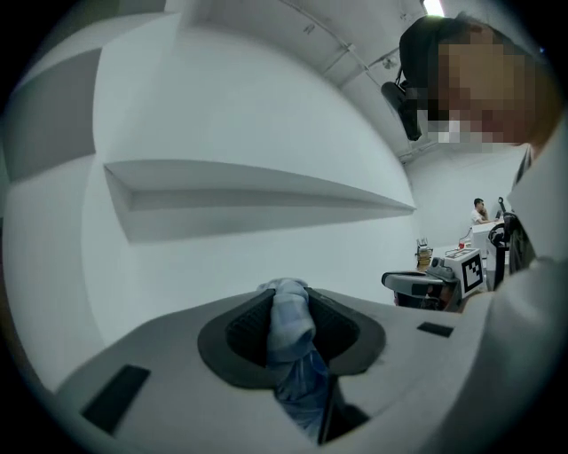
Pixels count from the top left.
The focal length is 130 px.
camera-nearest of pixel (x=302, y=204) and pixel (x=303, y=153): pixel (x=303, y=153)
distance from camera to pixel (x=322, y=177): 45.9 cm
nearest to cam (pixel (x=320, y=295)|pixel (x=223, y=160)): pixel (x=320, y=295)
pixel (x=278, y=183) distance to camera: 44.1 cm
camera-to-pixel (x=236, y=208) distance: 43.4 cm
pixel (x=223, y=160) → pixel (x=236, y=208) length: 18.8 cm
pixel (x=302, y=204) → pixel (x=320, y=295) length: 52.6 cm
